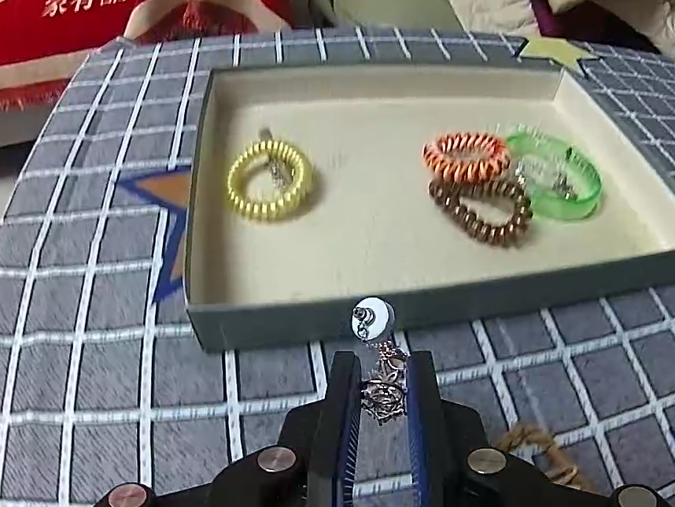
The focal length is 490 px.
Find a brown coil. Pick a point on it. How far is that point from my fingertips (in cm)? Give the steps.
Where the fingertips would meet: pixel (384, 368), depth: about 13.1 cm
Brown coil: pixel (447, 195), depth: about 26.5 cm
Ahead = object depth - fingertip depth = 26.5 - 13.1 = 13.4 cm
Right of the fingertips: about 3.4 cm
Down from the fingertips: about -6.0 cm
Straight-line distance = sqrt(ahead^2 + right^2 + down^2) = sqrt(13.4^2 + 3.4^2 + (-6.0)^2) = 15.1 cm
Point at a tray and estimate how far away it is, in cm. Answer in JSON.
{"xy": [259, 284], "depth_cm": 23.1}
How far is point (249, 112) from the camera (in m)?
0.33
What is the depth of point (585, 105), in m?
0.35
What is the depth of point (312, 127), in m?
0.32
